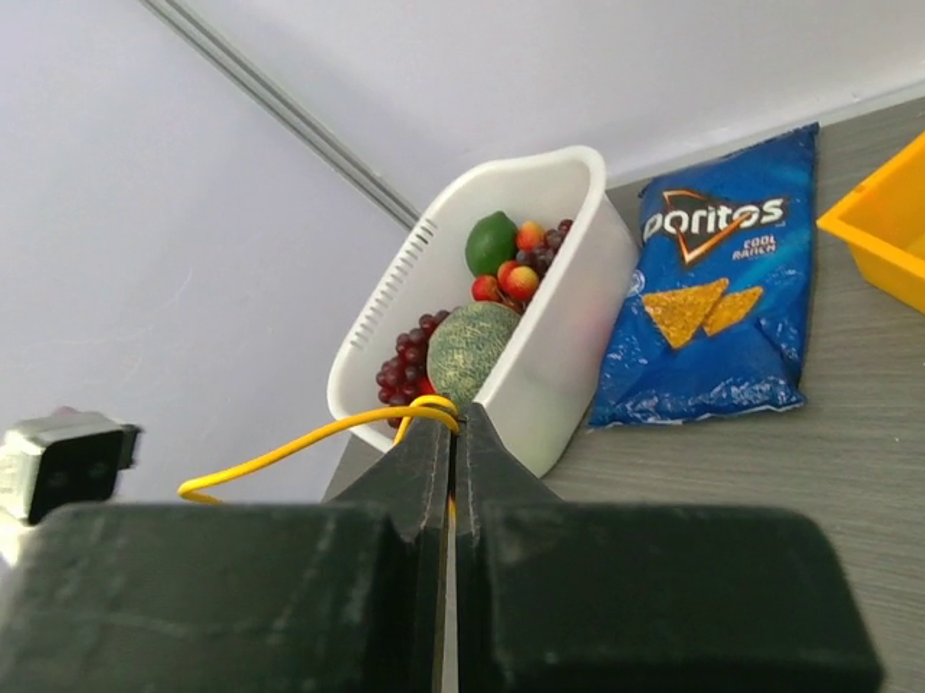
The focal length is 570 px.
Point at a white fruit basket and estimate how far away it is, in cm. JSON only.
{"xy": [538, 390], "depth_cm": 49.1}
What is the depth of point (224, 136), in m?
0.805
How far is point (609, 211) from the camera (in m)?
0.502
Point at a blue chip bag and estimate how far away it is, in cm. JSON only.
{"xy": [708, 340], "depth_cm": 47.3}
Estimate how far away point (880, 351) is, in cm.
40.3
